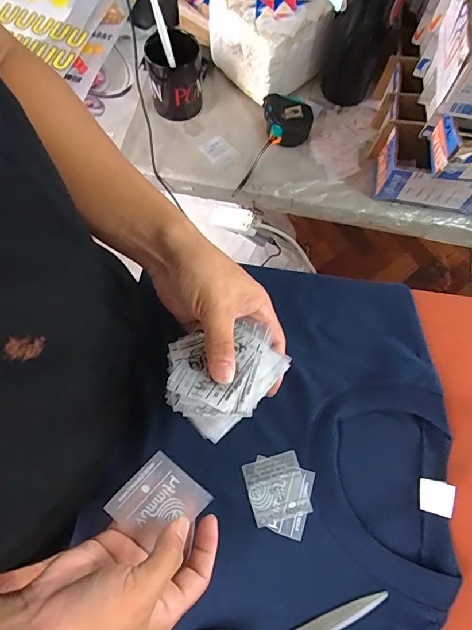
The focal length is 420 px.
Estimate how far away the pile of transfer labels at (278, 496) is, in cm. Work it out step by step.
Endpoints: (290, 450), (290, 539)
True size ≈ 7.8 cm
Apparent size = 539 − 450 = 89 px
Distance from the camera = focal length × true size ÷ apparent size = 420 × 7.8 ÷ 89 = 36.8 cm
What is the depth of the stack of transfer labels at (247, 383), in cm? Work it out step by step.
Endpoints: (172, 409), (267, 330)
True size ≈ 9.8 cm
Apparent size = √((267 − 172)² + (409 − 330)²) = 124 px
Distance from the camera = focal length × true size ÷ apparent size = 420 × 9.8 ÷ 124 = 33.2 cm
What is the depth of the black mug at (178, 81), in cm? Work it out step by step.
Endpoints: (169, 29), (192, 118)
True size ≈ 14.2 cm
Apparent size = √((192 − 169)² + (118 − 29)²) = 92 px
Distance from the camera = focal length × true size ÷ apparent size = 420 × 14.2 ÷ 92 = 64.8 cm
